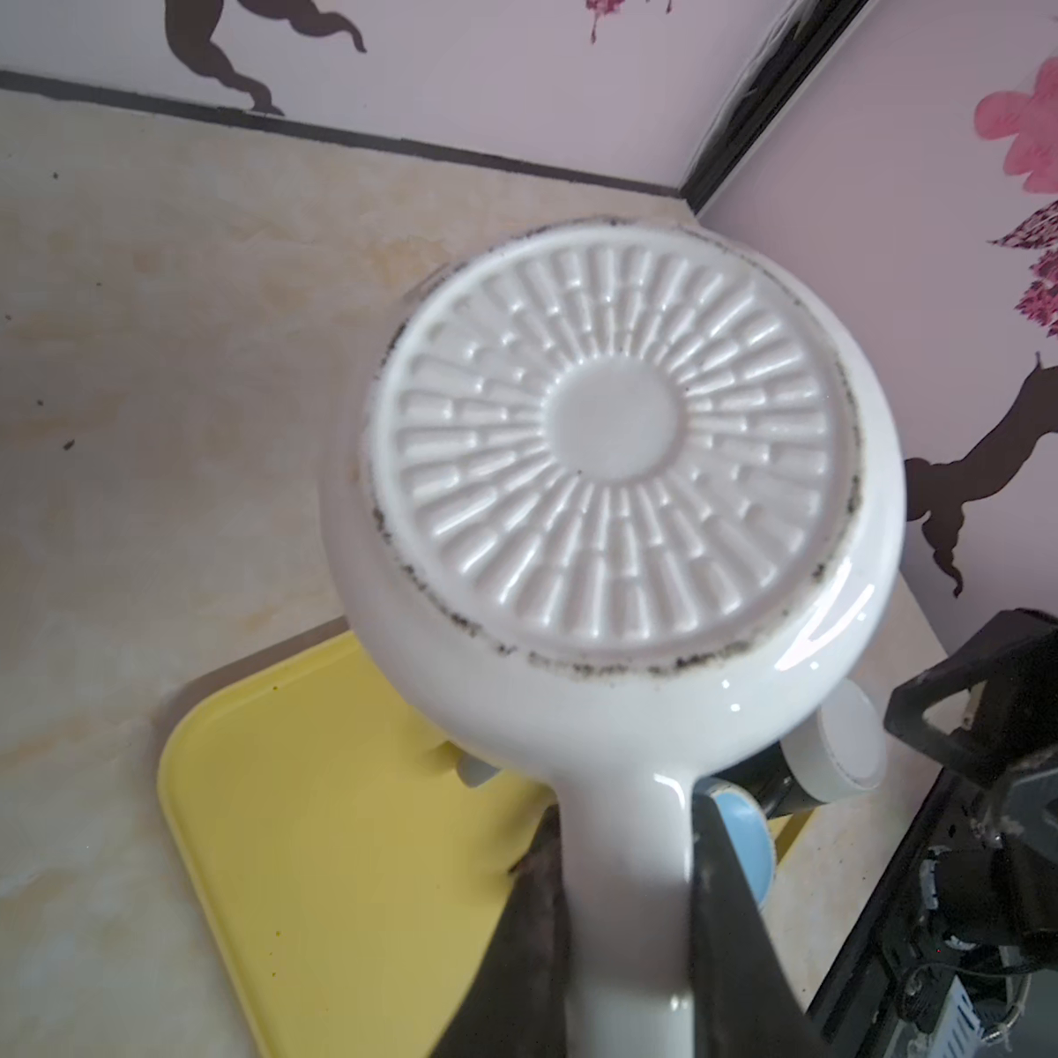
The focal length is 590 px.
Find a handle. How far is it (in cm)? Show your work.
Location: (625, 817)
Endpoints: (569, 914), (689, 914)
Span in the image = 689 − 569 = 120 px
True span ≈ 1.5 cm
Depth = focal length × true span / span in the image = 590 × 1.5 / 120 = 7.4 cm
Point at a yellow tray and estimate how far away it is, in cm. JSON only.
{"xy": [349, 857], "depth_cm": 29.0}
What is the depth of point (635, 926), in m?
0.073
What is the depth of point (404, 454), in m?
0.084
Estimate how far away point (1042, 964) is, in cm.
42.6
